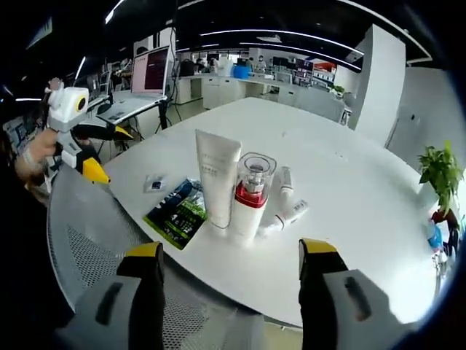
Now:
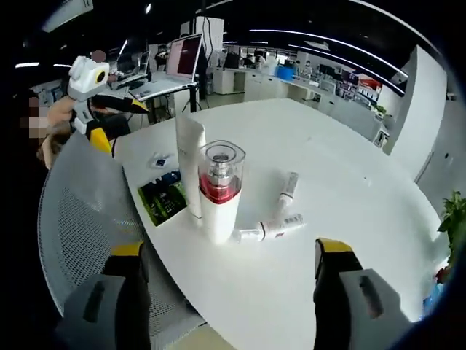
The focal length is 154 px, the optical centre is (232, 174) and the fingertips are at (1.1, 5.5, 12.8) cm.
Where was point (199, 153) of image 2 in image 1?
[236, 167]
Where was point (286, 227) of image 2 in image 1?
[297, 214]
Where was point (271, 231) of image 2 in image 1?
[287, 220]
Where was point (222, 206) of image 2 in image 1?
[260, 209]
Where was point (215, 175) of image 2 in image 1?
[251, 183]
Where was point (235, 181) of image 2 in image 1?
[266, 186]
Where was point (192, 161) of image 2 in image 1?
[225, 176]
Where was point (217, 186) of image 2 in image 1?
[254, 193]
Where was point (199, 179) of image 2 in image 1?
[235, 190]
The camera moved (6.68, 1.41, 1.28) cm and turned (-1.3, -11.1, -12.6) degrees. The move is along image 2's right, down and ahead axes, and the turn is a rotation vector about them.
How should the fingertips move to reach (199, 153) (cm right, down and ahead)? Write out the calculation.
Same point in image 1: (236, 167)
Lens distortion: small
With the camera's turn undone = (236, 167) rotated by (1.3, 11.1, 12.6) degrees = (268, 168)
Parallax in x = 268 - 199 = 69 px
Pixels from centre = 268 - 232 = 36 px
Depth = (focal length * move right - pixels from centre * move ahead) / parallax = (154 * 6.68 - 36 * 1.28) / 69 = (1028.72 - 46.08) / 69 = 982.64 / 69 = 14.2 cm
Right of the camera = (x - centre x) * depth / focal length = (199 - 232) * 14.2 / 154 = -3.0 cm
Down from the camera = (y - centre y) * depth / focal length = (153 - 174) * 14.2 / 154 = -1.9 cm
Offset = (right, down, depth) - fingertips = (-3.0, -1.9, 14.2) - (1.1, 5.5, 12.8) = (-4.1, -7.4, 1.4) cm
Is that point where the fingertips would close? no
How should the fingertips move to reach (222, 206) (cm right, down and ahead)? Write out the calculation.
Same point in image 1: (260, 209)
Lens distortion: small
With the camera's turn undone = (260, 209) rotated by (1.3, 11.1, 12.6) degrees = (283, 216)
Parallax in x = 283 - 222 = 61 px
Pixels from centre = 283 - 232 = 51 px
Depth = (focal length * move right - pixels from centre * move ahead) / parallax = (154 * 6.68 - 51 * 1.28) / 61 = (1028.72 - 65.28) / 61 = 963.44 / 61 = 15.8 cm
Right of the camera = (x - centre x) * depth / focal length = (222 - 232) * 15.8 / 154 = -1.0 cm
Down from the camera = (y - centre y) * depth / focal length = (206 - 174) * 15.8 / 154 = 3.3 cm
Offset = (right, down, depth) - fingertips = (-1.0, 3.3, 15.8) - (1.1, 5.5, 12.8) = (-2.1, -2.2, 3.0) cm
Is that point where the fingertips would close? no
